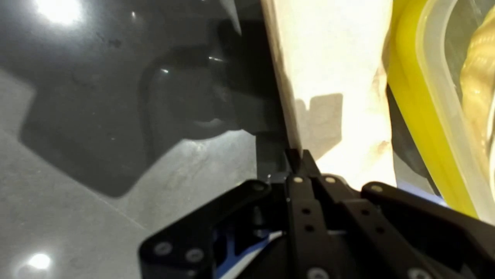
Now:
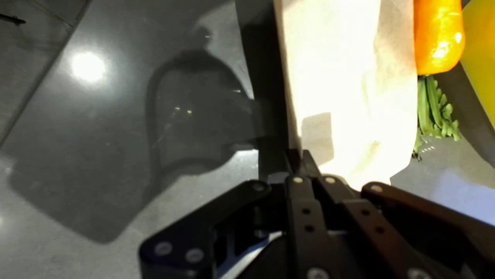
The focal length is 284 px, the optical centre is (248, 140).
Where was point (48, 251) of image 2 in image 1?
out of view
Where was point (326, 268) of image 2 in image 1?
on the gripper
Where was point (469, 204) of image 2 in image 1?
hidden
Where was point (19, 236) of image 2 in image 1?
out of view
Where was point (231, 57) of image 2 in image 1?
out of view
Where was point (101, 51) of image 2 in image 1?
out of view
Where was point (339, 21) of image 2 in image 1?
out of view
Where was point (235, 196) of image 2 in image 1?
on the gripper
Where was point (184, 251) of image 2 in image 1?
on the gripper
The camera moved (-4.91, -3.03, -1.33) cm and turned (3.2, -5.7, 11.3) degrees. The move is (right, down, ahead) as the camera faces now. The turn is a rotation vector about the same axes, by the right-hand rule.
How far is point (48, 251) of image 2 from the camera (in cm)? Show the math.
In image 1: out of view, so can't triangulate
Depth by eye ≈ 19.8 cm
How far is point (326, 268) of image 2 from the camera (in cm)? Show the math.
In image 1: it moves with the camera, so can't triangulate
Depth by eye ≈ 7.0 cm
